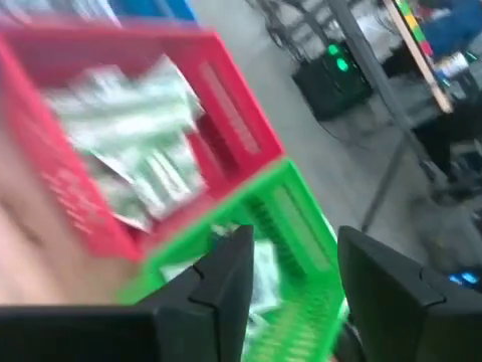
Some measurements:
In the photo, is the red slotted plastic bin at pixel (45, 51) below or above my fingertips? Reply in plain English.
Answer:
In the photo, the red slotted plastic bin at pixel (45, 51) is above the fingertips.
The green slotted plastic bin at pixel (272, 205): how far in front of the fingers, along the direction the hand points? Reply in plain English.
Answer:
Moving straight along its axis, the tool tip reaches the level of the green slotted plastic bin at pixel (272, 205) after 14.5 centimeters.
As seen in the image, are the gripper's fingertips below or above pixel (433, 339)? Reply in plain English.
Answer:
The gripper's fingertips appear above pixel (433, 339) in the image.
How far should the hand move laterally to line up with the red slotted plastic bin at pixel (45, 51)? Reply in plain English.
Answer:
The sideways correction needed to align the end effector with the red slotted plastic bin at pixel (45, 51) is 11.3 centimeters left.
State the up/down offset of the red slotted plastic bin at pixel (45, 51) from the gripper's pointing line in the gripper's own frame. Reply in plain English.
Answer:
The up/down move of the end effector in its own frame that lines it up with the red slotted plastic bin at pixel (45, 51) is 6.0 centimeters up.
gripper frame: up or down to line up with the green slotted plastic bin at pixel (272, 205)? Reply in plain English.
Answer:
In the tool frame, pointing straight at the green slotted plastic bin at pixel (272, 205) requires the gripper to move down.
